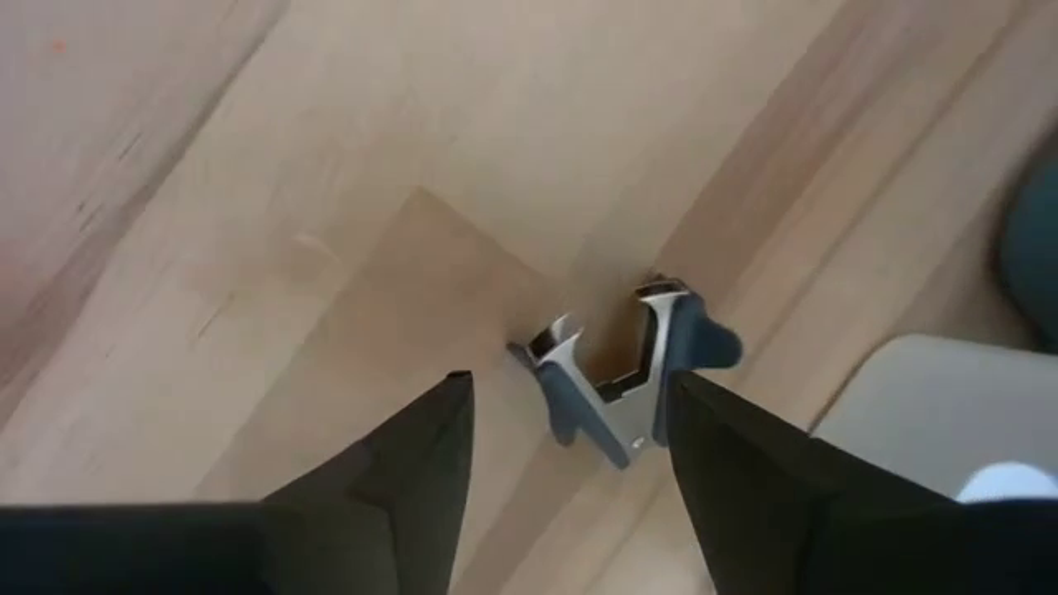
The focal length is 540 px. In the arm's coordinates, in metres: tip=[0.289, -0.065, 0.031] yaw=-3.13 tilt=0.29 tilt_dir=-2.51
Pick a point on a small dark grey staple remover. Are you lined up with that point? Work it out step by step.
Small dark grey staple remover: at (620, 385)
Going straight down, the gripper lands at: (532, 346)
Error right in the picture ≈ 0.024 m
Error up in the picture ≈ -0.012 m
Picture right, in the arm's axes = (cos(yaw), sin(yaw)) = (cos(-3.13), sin(-3.13)) = (-1.000, -0.012)
Picture up, in the arm's axes = (-sin(yaw), cos(yaw)) = (0.012, -1.000)
Move = error right × picture right + error up × picture up = 0.024 × (-1.000, -0.012) + (-0.012) × (0.012, -1.000) = (-0.024, 0.012) m
Target = tip + move = (0.289, -0.065) + (-0.024, 0.012) = (0.265, -0.053) m
Distance to move = √((-0.024)² + 0.012²) = 0.027 m
Lined up (within 0.02 m)? 0.027 ≥ 0.02, so no
